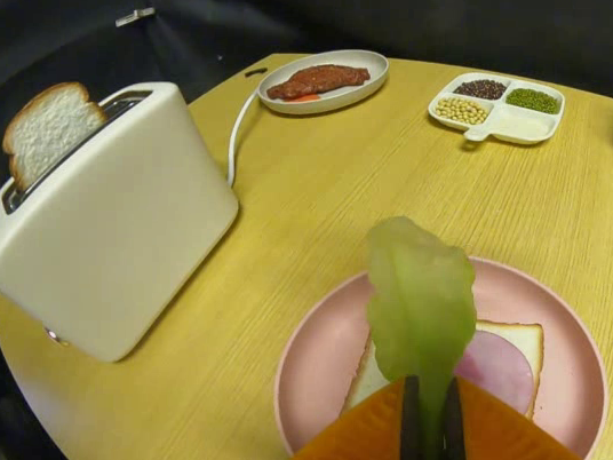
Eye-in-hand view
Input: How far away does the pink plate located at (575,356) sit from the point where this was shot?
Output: The depth is 17.0 cm.
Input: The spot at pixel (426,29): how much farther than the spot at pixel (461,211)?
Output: That's about 24.0 cm.
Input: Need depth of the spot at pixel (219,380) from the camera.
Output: About 25.1 cm.
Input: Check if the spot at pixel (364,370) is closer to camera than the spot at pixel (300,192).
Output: Yep.
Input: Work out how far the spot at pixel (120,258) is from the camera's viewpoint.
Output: Roughly 26.2 cm from the viewpoint.
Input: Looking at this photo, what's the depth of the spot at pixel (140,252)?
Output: It's about 27.6 cm away.
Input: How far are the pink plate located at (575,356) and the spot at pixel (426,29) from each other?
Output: I'd say 62.3 cm.
